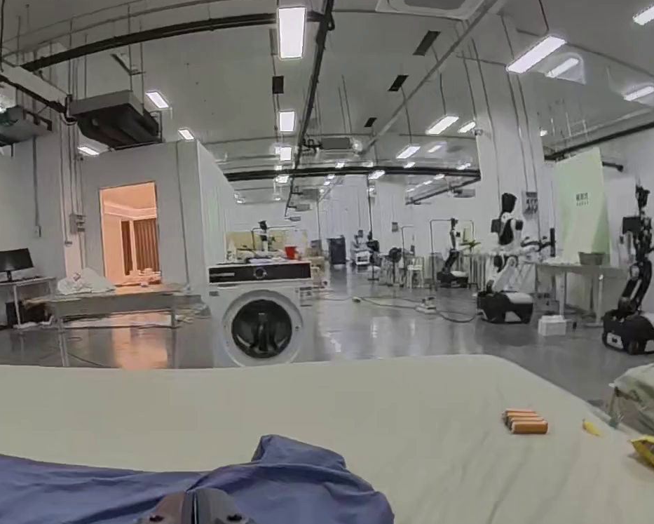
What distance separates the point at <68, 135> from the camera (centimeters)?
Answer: 599 centimeters.
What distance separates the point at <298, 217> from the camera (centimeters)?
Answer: 887 centimeters.
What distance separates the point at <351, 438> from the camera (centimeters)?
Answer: 67 centimeters.
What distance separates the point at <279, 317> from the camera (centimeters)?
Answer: 229 centimeters.
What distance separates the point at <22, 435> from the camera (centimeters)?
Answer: 56 centimeters.
